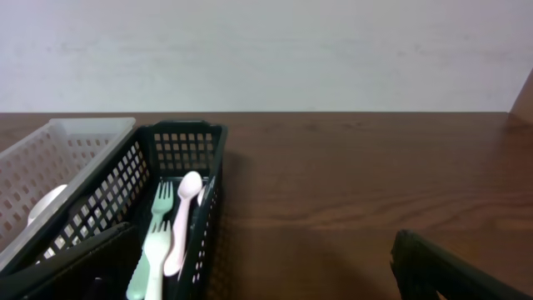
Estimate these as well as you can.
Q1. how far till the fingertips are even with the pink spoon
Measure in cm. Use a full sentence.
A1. Along where the gripper points, the separation between its tips and the pink spoon is 17.3 cm.

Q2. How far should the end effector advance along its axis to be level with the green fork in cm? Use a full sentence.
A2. Along where the gripper points, the separation between its tips and the green fork is 20.8 cm.

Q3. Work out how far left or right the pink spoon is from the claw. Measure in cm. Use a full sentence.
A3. To be in line with the pink spoon, the fingertips should slide 9.2 cm left.

